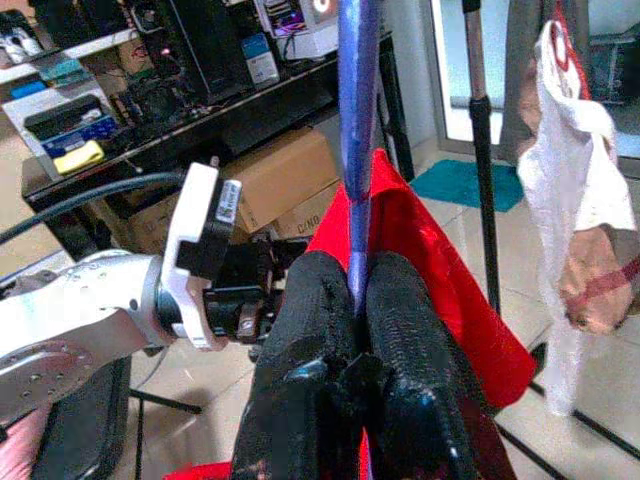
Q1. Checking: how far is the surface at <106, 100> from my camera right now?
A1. 1374 millimetres

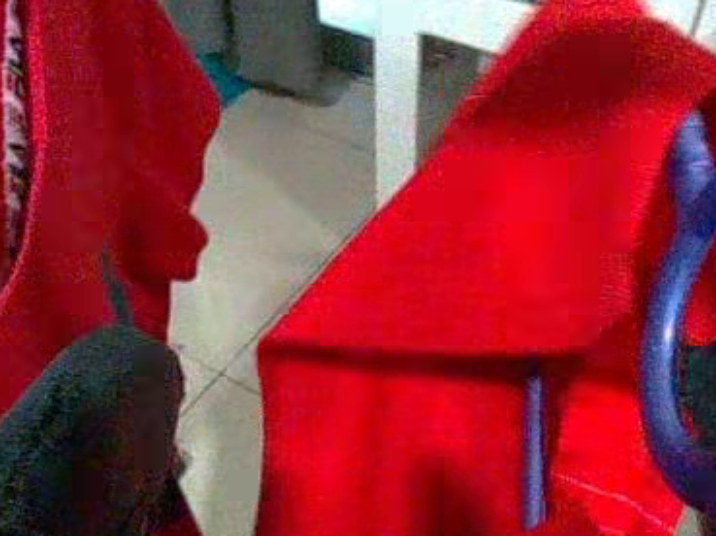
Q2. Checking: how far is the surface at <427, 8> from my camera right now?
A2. 930 millimetres

